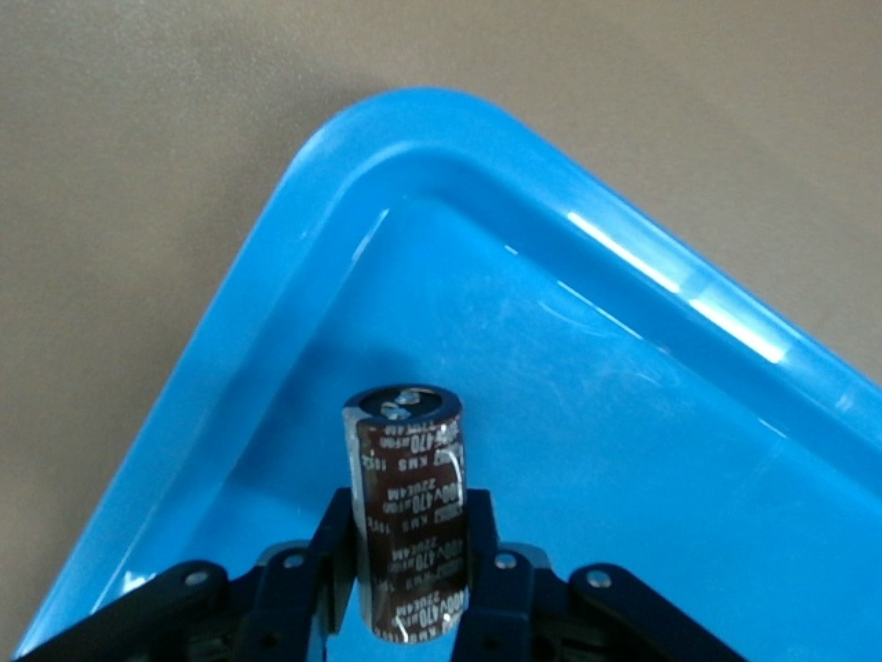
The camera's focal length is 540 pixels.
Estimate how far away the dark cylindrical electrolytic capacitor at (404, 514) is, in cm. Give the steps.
Physical size ≈ 2.8 cm
Endpoints: (353, 517), (464, 511)
Apparent size = √((464 - 353)² + (517 - 511)²) = 111 px
Distance = focal length · physical size / apparent size = 540 · 2.8 / 111 = 13.6 cm
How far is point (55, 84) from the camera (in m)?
0.138
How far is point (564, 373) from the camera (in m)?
0.165
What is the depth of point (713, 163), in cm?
15.6
